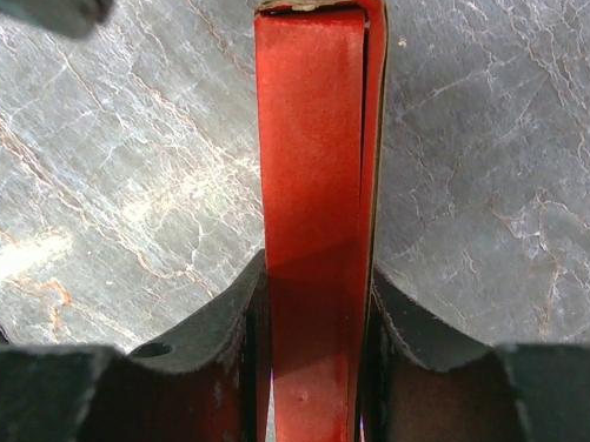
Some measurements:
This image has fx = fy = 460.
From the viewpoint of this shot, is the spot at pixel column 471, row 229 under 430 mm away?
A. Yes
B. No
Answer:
A. Yes
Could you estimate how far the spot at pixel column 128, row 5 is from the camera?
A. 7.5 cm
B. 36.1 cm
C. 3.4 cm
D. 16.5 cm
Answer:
D. 16.5 cm
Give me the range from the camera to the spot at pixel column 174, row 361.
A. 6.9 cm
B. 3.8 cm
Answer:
A. 6.9 cm
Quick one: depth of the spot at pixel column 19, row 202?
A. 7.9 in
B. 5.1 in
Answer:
A. 7.9 in
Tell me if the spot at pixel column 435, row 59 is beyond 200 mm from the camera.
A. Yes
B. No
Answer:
B. No
